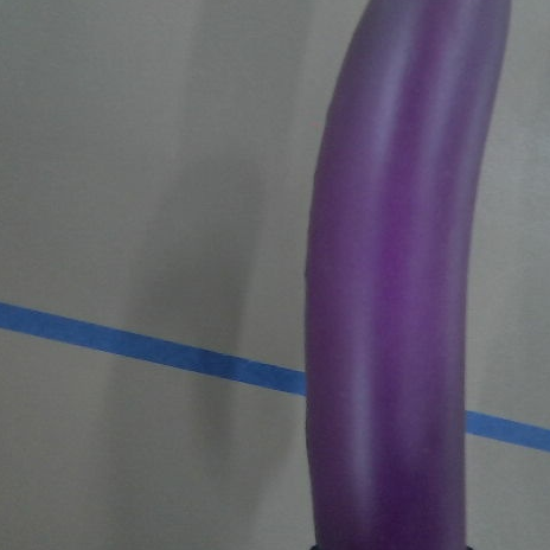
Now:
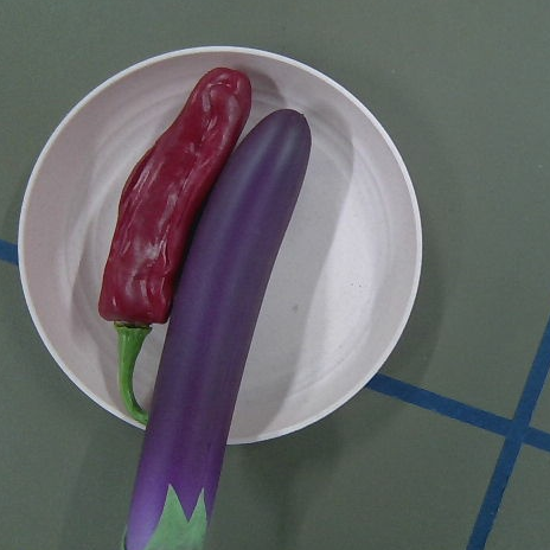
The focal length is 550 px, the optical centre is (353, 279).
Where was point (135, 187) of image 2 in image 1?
out of view
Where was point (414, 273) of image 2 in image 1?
out of view
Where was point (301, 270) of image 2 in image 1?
out of view
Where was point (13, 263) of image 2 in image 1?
out of view
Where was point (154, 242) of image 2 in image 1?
out of view
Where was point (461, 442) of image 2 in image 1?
out of view
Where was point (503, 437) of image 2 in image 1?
out of view
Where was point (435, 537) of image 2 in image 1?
out of view
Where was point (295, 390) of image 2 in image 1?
out of view
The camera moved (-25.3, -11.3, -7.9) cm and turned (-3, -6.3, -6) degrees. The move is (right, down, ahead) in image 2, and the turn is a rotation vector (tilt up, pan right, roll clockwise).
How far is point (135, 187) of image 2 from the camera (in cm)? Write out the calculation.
Match in image 1: out of view, so can't triangulate
Depth ~ 26.0 cm
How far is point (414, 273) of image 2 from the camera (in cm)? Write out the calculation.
Match in image 1: out of view, so can't triangulate
Depth ~ 27.6 cm
